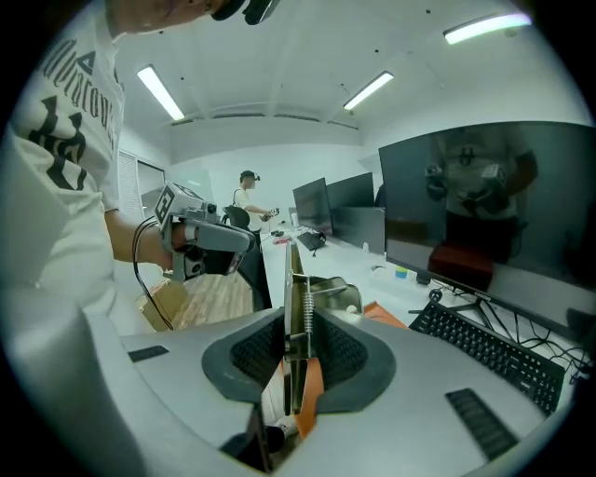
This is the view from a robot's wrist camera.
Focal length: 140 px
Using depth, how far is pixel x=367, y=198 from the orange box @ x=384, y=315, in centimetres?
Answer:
Roughly 80.4 cm in a straight line.
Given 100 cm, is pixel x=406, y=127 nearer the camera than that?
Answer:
no
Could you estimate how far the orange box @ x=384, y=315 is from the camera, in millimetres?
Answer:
I'd say 275 mm.
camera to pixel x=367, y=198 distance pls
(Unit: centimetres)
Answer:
It's 88.5 cm away.
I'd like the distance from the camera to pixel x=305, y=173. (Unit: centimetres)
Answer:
Roughly 329.1 cm.
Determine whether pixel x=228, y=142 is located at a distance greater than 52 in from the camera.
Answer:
yes
